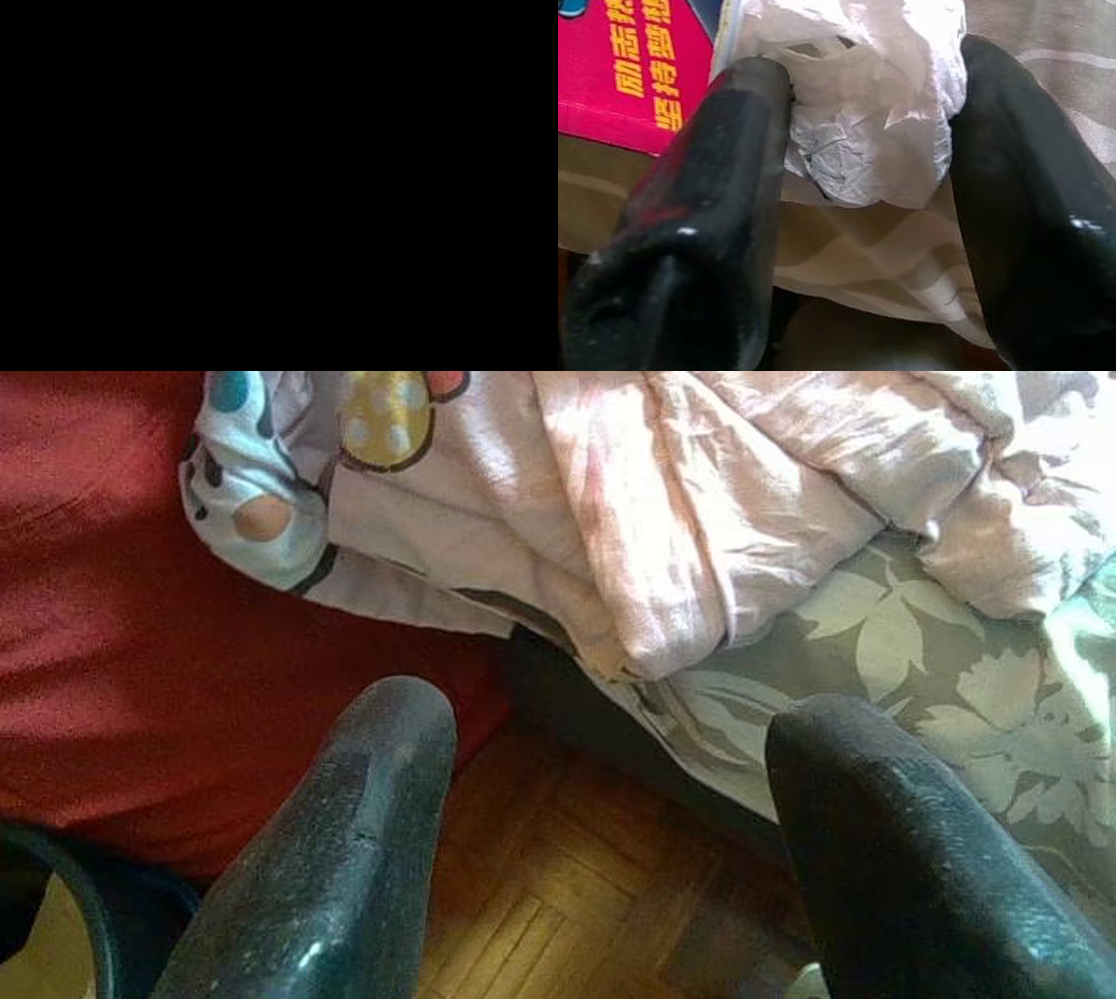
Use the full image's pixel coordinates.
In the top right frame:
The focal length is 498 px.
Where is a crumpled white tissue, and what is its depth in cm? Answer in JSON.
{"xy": [862, 28], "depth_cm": 9.3}
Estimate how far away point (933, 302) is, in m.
0.131
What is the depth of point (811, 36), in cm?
9.7
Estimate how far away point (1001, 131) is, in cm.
7.7
